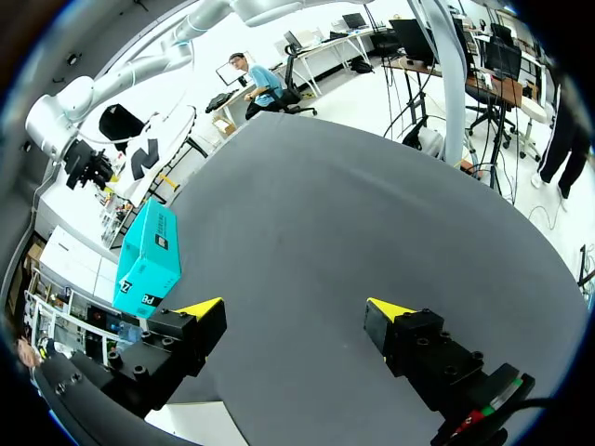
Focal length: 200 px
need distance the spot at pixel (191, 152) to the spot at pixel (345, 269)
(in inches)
133.8
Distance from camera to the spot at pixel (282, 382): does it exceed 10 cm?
Yes
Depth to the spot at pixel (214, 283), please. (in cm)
44.2
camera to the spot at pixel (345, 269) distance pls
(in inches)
12.3
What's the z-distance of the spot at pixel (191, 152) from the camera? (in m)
2.831
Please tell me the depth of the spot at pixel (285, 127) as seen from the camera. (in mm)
688
